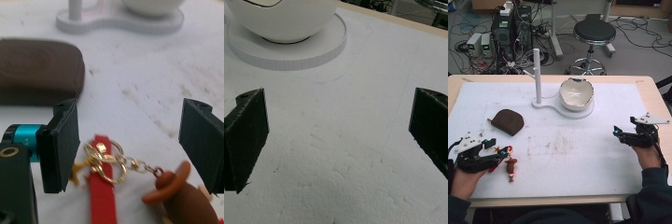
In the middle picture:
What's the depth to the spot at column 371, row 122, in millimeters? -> 202 mm.
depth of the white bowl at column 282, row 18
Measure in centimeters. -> 20.2 cm.
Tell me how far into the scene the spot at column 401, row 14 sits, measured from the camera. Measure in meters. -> 1.896 m.
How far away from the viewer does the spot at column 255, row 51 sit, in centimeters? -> 23.7 cm.
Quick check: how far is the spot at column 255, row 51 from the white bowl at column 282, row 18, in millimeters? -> 59 mm.
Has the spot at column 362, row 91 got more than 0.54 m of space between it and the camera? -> Nope.
